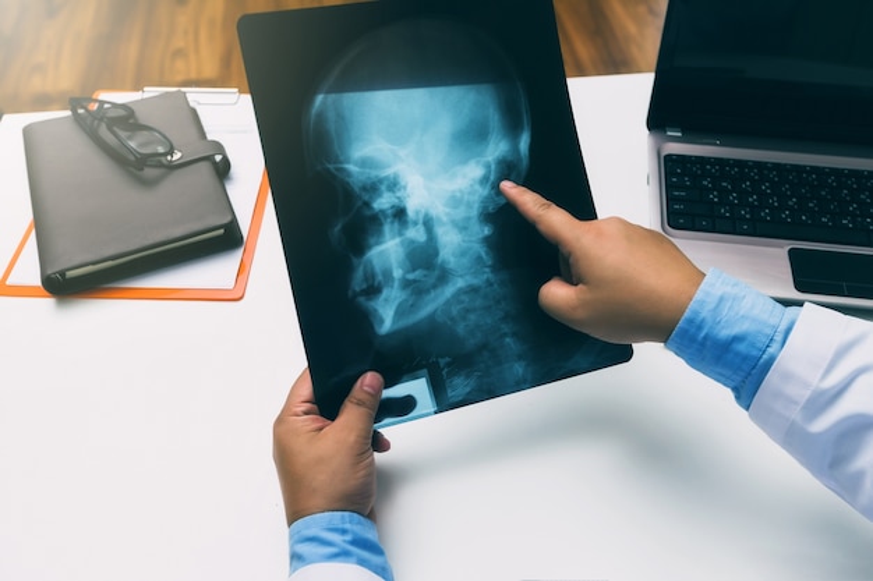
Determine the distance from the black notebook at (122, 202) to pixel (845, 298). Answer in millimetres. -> approximately 602 millimetres
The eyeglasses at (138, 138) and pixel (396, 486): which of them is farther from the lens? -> the eyeglasses at (138, 138)
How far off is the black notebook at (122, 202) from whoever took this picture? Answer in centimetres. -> approximately 88.2 centimetres
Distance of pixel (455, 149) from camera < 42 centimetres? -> no
